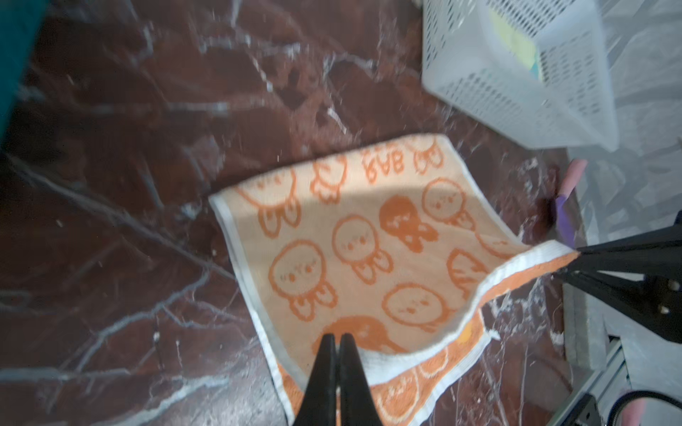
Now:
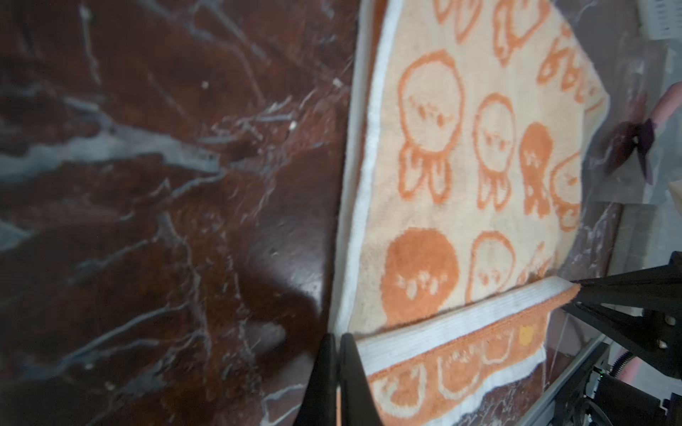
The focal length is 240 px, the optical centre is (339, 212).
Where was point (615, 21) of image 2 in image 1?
[488, 155]
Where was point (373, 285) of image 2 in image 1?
hidden
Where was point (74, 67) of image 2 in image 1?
[173, 365]
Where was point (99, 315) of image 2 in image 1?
out of view
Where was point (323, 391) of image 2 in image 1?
on the gripper
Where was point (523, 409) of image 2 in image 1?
out of view
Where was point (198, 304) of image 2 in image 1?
out of view
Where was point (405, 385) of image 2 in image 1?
out of view
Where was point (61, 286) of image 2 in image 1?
out of view
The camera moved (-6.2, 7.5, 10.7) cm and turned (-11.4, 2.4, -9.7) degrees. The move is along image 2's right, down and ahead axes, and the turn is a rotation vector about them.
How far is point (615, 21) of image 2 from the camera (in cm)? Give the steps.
In image 1: (488, 155)
Lens distortion: small, but non-square pixels can throw off triangulation
Depth ≈ 25.7 cm
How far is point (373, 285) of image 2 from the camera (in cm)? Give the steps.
In image 1: hidden, so can't triangulate
Depth ≈ 11.1 cm
